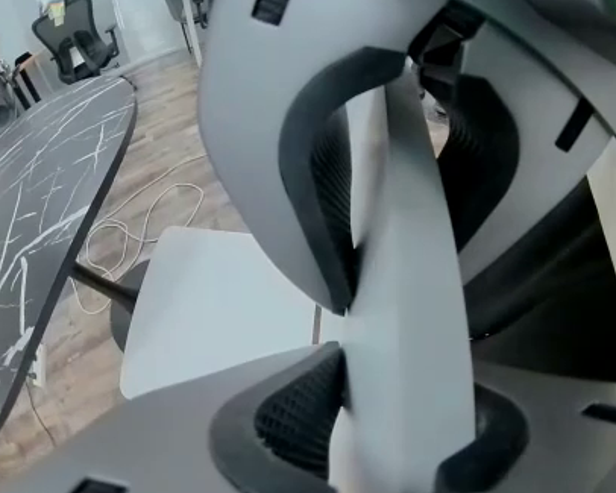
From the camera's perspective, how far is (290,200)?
93 millimetres

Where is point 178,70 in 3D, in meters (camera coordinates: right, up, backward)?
(-1.350, 1.650, -1.827)

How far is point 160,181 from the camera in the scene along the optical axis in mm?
1170

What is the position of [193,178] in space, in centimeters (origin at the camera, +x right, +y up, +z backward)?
(-61.3, 34.8, -116.9)

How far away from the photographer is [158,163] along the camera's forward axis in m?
1.24

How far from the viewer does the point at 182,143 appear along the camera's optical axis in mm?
1303

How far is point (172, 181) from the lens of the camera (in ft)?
3.83

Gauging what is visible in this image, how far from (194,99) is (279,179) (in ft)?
6.58

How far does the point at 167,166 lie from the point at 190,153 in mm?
145

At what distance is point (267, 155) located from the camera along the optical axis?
0.301 feet

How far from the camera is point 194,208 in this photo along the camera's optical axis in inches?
42.55

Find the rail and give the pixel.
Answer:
[408,440]

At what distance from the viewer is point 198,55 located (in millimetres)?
1674
